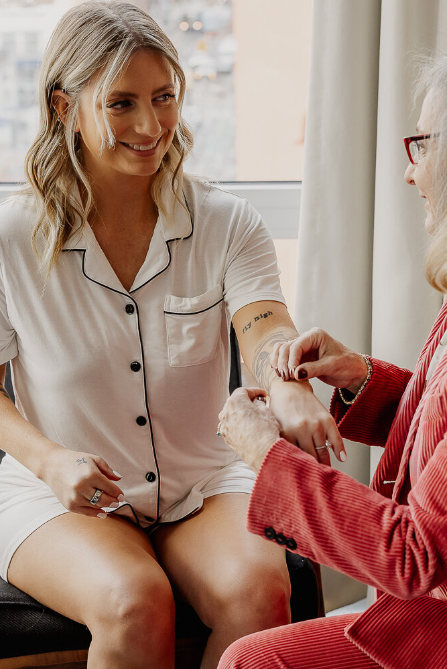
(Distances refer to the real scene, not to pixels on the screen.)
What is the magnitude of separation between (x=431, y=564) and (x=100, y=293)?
0.88 meters

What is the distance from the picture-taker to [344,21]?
2167mm

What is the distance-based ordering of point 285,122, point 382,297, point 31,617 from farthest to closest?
point 285,122 > point 382,297 > point 31,617

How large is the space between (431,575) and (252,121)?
1754 mm

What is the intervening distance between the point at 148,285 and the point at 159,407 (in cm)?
23

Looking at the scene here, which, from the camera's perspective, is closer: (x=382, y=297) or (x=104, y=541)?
(x=104, y=541)

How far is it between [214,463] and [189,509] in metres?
0.13

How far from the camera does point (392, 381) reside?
170 cm

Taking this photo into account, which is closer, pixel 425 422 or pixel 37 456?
pixel 425 422

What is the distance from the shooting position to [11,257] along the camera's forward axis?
181 centimetres

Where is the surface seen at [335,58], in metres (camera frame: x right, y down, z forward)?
(0.25, -0.62, 2.19)

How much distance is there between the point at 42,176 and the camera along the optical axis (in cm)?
181

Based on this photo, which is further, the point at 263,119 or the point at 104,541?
the point at 263,119

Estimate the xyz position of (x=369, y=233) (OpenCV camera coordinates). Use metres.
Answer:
(0.35, -0.24, 2.31)

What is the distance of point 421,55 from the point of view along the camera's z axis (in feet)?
7.04

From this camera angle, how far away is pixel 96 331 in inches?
70.9

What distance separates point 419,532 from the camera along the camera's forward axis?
3.85 feet

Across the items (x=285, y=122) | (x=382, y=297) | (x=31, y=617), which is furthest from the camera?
(x=285, y=122)

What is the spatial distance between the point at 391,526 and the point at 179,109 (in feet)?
3.13

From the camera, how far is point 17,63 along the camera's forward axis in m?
2.64

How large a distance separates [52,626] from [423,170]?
97 cm

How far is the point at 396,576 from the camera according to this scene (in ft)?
3.88

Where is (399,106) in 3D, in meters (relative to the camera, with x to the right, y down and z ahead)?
(0.39, -0.51, 2.16)
